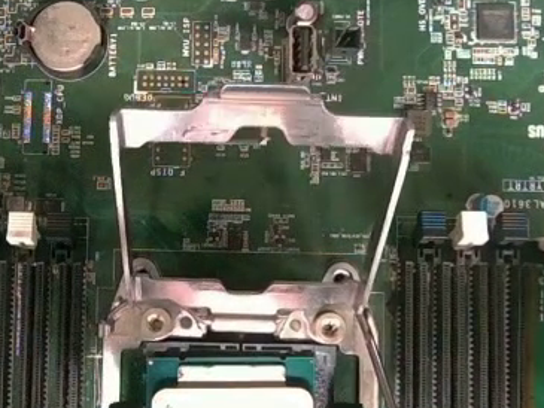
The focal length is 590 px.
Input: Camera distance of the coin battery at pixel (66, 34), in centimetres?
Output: roughly 15.8 centimetres
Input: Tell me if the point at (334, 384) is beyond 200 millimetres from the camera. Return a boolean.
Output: false
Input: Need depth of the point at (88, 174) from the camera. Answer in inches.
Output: roughly 6.4 inches
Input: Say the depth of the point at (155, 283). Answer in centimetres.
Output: roughly 15.9 centimetres
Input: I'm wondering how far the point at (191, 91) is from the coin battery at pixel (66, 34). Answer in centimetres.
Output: roughly 3.8 centimetres
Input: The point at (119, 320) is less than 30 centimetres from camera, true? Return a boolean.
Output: true
